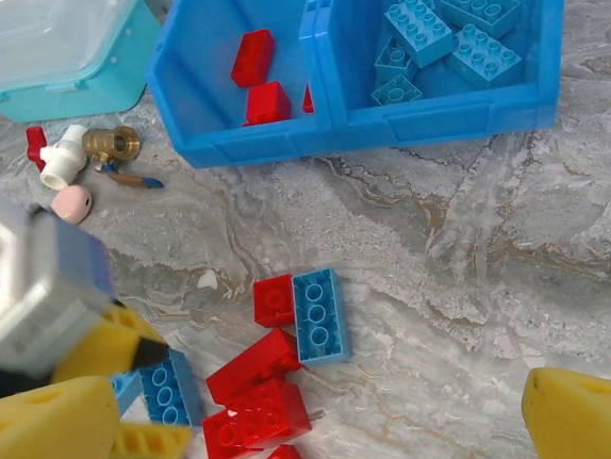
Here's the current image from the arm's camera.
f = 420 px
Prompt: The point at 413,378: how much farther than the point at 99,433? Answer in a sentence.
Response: Along the optical axis, the point at 413,378 is offset behind the point at 99,433 by 0.180m.

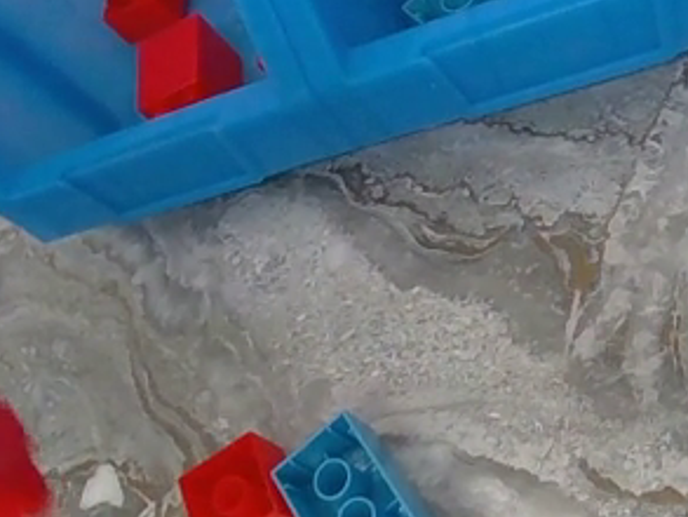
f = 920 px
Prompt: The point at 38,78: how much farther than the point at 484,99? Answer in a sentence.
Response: Along the optical axis, the point at 38,78 is offset behind the point at 484,99 by 0.095m.

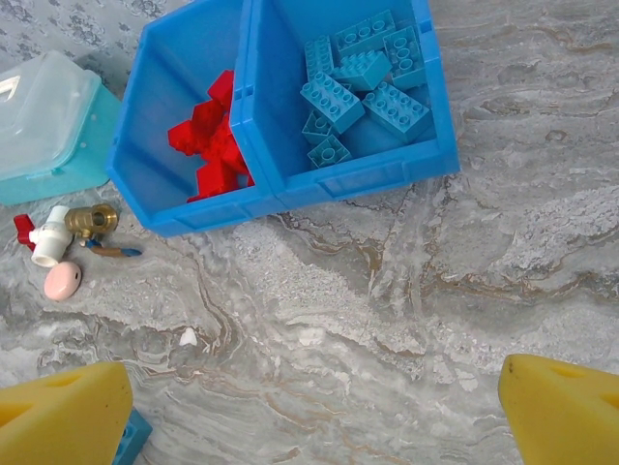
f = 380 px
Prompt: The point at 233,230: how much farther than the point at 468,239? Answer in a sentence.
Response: Along the optical axis, the point at 233,230 is offset behind the point at 468,239 by 0.106m.

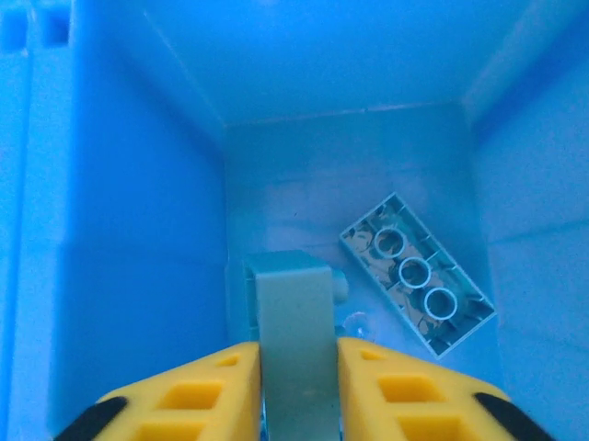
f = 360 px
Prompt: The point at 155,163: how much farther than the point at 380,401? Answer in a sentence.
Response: Along the optical axis, the point at 155,163 is offset behind the point at 380,401 by 0.055m.

